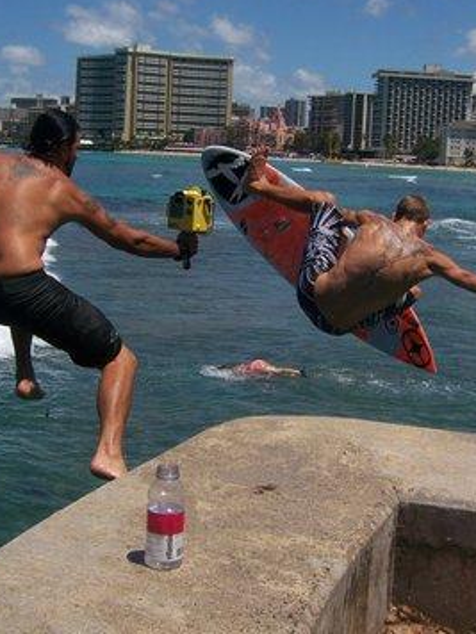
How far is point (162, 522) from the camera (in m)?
3.629
